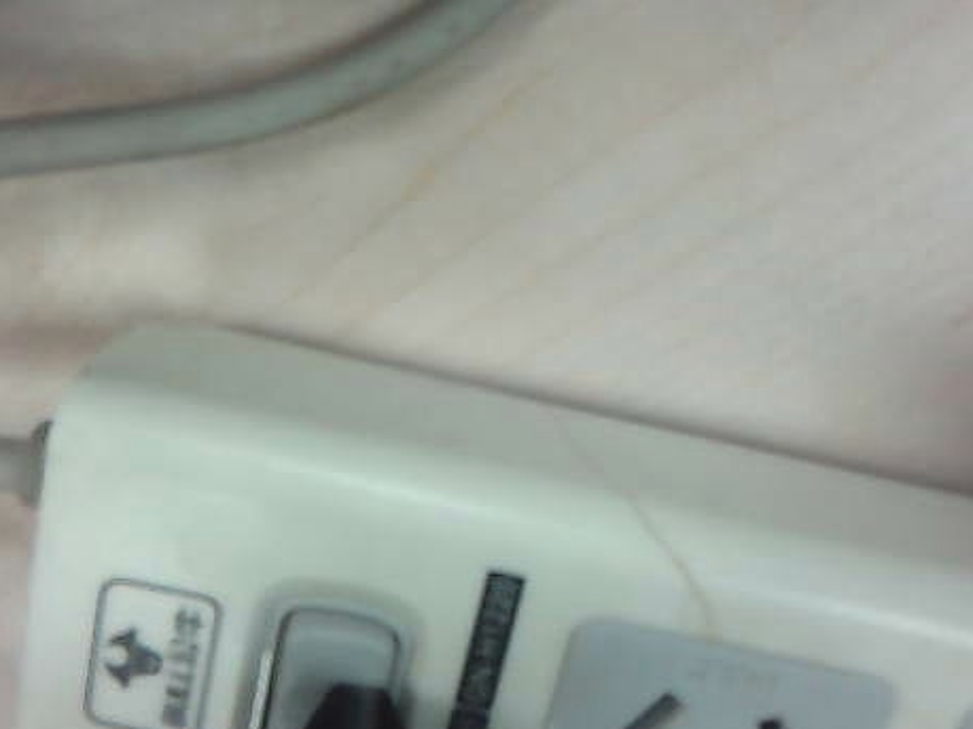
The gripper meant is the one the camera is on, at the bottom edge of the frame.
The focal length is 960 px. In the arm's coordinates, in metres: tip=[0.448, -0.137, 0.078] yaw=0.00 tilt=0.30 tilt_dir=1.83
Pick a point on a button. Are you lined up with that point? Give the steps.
Button: pixel (323, 685)
Going straight down, the gripper lands at: (406, 546)
Offset right in the picture ≈ -0.003 m
Offset up in the picture ≈ 0.002 m
Picture right, in the arm's axes = (cos(yaw), sin(yaw)) = (cos(0.00), sin(0.00)) = (1.000, 0.000)
Picture up, in the arm's axes = (-sin(yaw), cos(yaw)) = (0.000, 1.000)
Move = offset right × picture right + offset up × picture up = -0.003 × (1.000, 0.000) + 0.002 × (0.000, 1.000) = (-0.003, 0.002) m
Target = tip + move = (0.448, -0.137) + (-0.003, 0.002) = (0.445, -0.135) m
Distance to move = √((-0.003)² + 0.002²) = 0.004 m
Lined up (within 0.02 m)? 0.004 < 0.02, so yes
